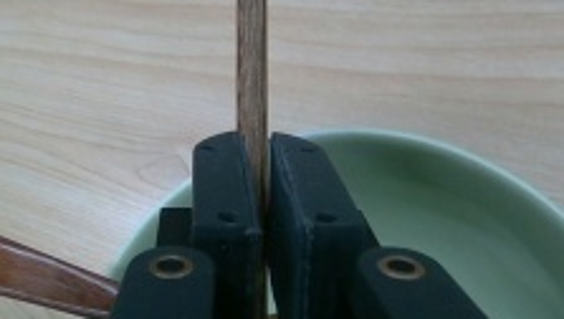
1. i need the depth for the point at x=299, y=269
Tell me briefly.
The camera is 7.9 cm from the point at x=299, y=269.
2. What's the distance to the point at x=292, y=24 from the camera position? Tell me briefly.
Somewhere near 24.3 cm.
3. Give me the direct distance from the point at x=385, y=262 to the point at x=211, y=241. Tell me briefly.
My estimate is 2.3 cm.
